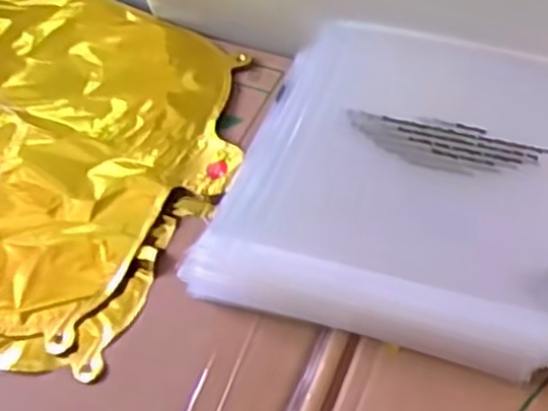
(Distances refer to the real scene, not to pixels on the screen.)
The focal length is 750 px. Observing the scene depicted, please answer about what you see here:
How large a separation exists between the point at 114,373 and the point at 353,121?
0.678ft

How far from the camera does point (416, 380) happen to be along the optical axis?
406mm

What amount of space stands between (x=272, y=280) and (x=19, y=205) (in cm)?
18.4

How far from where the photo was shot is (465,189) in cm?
44.3

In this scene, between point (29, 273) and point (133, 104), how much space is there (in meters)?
0.14

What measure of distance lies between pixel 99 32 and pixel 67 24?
0.133 ft

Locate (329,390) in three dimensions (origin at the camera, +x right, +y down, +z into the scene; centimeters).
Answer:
(3.2, 10.1, 41.4)

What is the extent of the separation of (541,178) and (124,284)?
0.855ft

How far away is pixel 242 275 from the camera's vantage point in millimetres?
434

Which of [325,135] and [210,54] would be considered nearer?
[325,135]

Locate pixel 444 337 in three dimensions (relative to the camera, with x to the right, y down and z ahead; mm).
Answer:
(96, 74, 408)

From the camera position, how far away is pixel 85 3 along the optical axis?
0.66m

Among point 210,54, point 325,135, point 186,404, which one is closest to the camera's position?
point 186,404

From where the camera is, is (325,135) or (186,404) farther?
(325,135)

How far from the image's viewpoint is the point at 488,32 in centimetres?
61.2

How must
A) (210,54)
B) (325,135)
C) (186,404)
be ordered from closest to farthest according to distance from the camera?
(186,404) < (325,135) < (210,54)

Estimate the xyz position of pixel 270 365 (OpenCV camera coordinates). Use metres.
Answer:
(0.000, 0.090, 0.431)

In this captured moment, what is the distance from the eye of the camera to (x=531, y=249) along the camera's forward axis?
0.41m

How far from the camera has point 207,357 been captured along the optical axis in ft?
1.44

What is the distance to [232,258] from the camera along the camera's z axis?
43.6 centimetres

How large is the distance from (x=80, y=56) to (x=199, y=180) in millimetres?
161

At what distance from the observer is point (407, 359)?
1.353 feet
